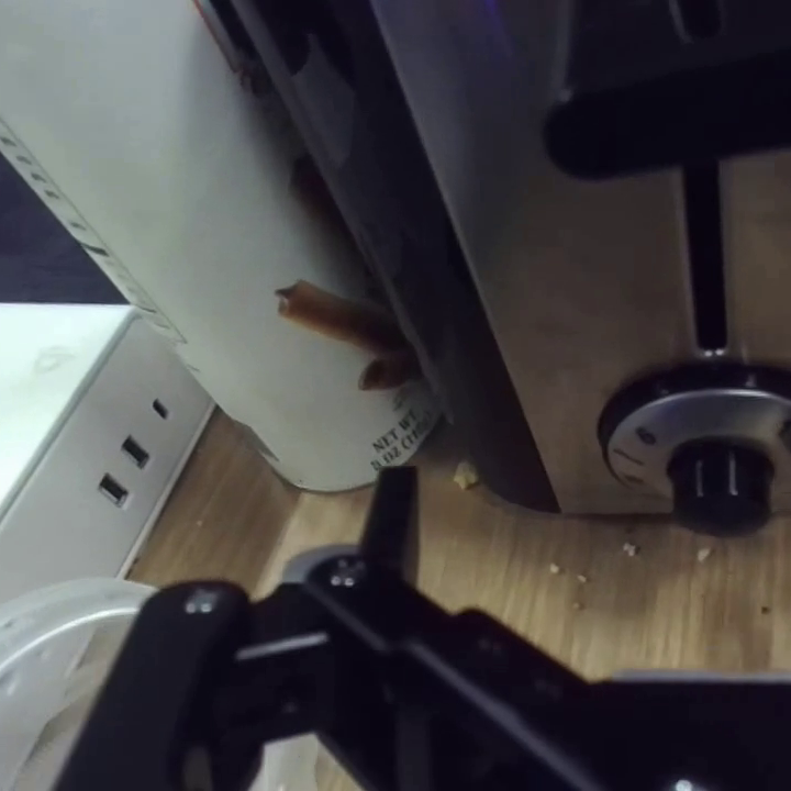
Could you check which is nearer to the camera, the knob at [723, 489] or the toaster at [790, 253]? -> The toaster
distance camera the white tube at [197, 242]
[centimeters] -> About 17.2 cm
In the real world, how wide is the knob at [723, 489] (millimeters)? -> About 20 mm
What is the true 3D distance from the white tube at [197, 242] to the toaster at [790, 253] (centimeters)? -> About 11.9 cm
